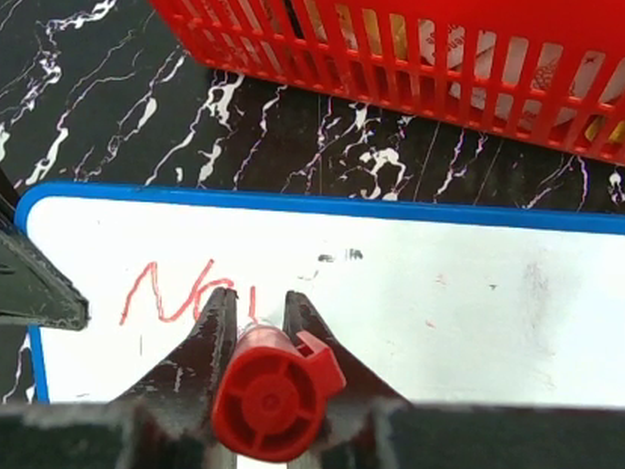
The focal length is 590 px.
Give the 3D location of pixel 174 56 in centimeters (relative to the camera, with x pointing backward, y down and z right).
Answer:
(-45.5, -13.9, -10.8)

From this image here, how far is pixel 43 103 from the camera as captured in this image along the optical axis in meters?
0.459

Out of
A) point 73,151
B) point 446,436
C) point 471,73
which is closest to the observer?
point 446,436

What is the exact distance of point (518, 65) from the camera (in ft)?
0.988

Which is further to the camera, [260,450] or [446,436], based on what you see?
[260,450]

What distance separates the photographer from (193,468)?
51 millimetres

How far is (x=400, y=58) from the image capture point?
1.096ft

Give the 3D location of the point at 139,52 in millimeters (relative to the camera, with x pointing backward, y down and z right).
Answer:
(-463, -146, -138)

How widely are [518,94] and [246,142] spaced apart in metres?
0.181

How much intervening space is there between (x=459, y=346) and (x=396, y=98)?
0.655 ft

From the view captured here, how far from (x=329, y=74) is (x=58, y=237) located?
20.9cm

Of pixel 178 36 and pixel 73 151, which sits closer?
pixel 178 36

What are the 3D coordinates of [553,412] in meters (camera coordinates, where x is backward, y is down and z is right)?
(-0.036, 0.010, 0.014)

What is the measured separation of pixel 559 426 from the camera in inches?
1.37

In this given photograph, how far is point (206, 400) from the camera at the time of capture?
8.1 centimetres

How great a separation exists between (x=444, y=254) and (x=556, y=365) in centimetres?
5.5

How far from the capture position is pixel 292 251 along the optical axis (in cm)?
22.0

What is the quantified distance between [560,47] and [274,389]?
0.268 metres

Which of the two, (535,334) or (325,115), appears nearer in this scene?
(535,334)

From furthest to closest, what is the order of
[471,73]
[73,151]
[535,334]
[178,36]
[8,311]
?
[73,151] → [178,36] → [471,73] → [8,311] → [535,334]

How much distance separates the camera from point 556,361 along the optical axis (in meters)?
0.210

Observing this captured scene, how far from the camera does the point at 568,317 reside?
20.5cm

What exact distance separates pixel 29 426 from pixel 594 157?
37.4 cm
